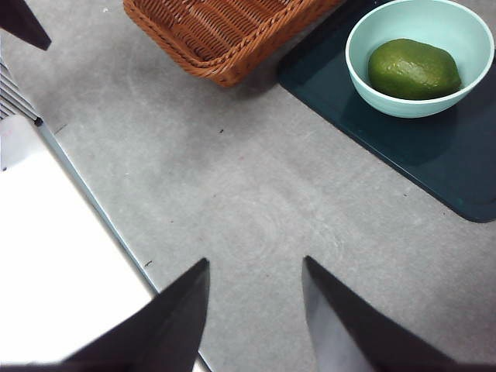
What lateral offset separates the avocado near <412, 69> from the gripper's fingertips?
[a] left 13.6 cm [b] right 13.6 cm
b
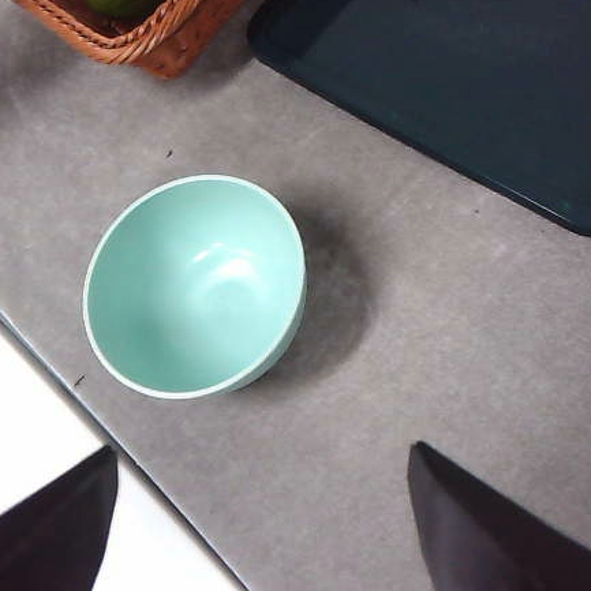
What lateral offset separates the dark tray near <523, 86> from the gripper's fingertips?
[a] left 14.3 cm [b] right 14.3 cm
b
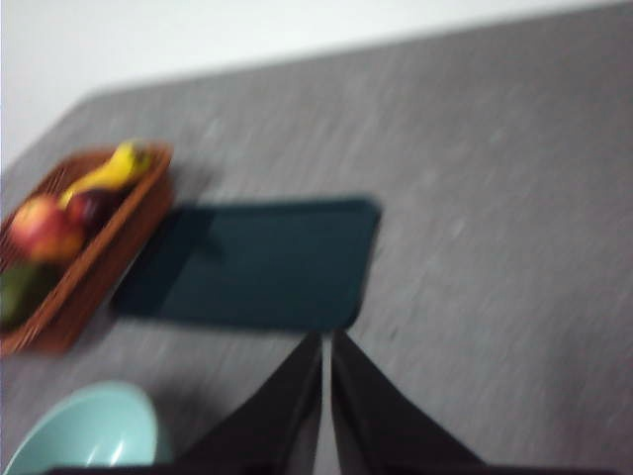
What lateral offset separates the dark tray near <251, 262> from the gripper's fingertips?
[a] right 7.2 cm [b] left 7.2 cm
b
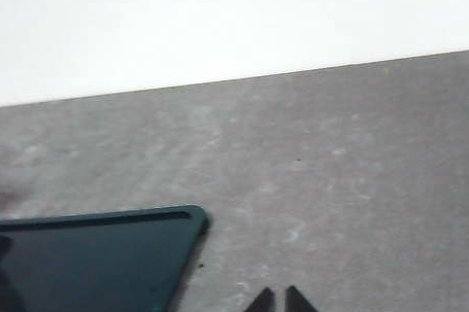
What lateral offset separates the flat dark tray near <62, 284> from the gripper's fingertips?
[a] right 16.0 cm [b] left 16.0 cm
b
